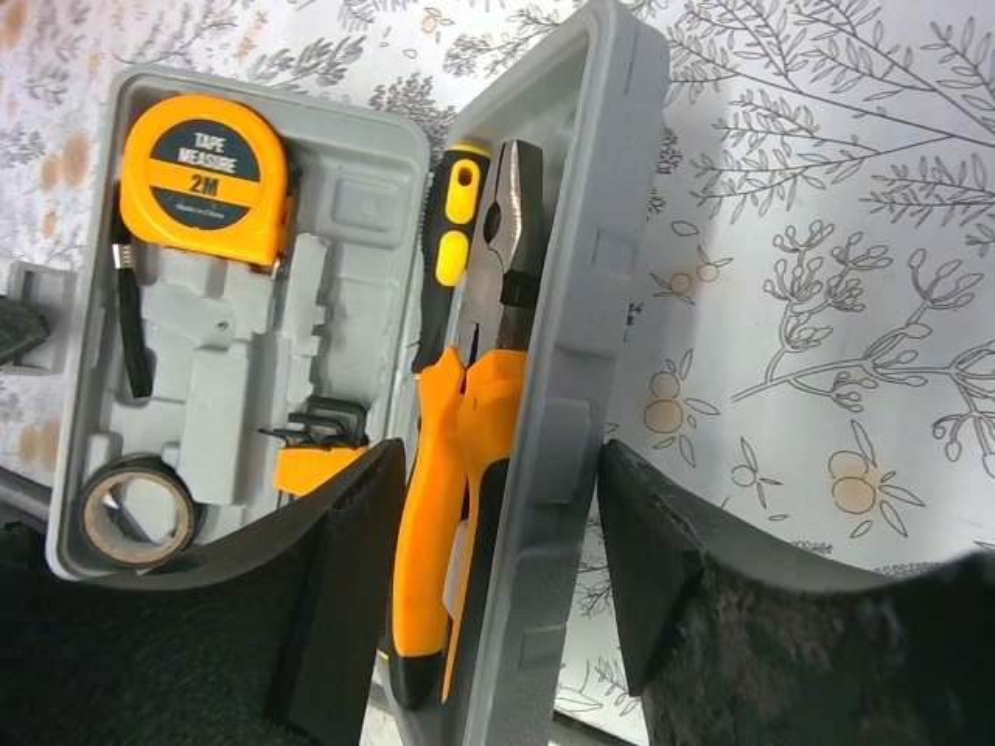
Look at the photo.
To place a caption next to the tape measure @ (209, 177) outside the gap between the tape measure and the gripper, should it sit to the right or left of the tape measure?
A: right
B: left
B
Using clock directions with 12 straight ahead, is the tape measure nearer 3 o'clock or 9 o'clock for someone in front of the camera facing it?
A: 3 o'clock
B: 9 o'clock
A
